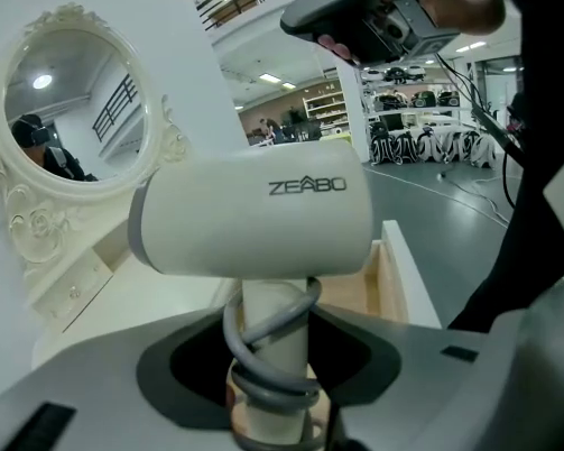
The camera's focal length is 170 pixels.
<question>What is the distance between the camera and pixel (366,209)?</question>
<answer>2.7 in</answer>
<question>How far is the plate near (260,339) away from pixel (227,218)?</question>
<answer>I don't see the plate anywhere in the frame.</answer>
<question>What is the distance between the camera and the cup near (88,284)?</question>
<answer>I can't see the cup here.</answer>
